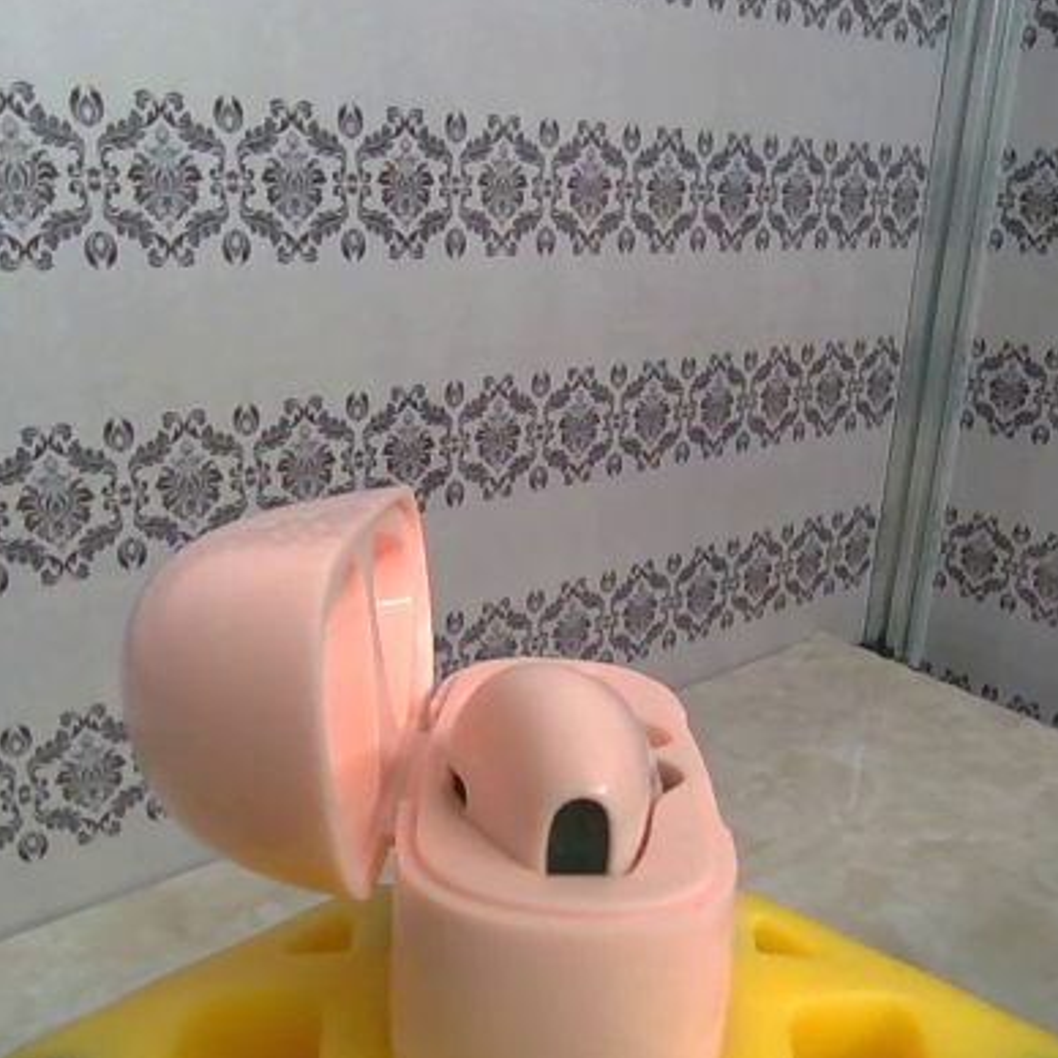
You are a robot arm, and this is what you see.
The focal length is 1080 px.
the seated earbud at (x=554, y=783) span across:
1.3 centimetres
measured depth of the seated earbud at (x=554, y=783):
5.9 centimetres
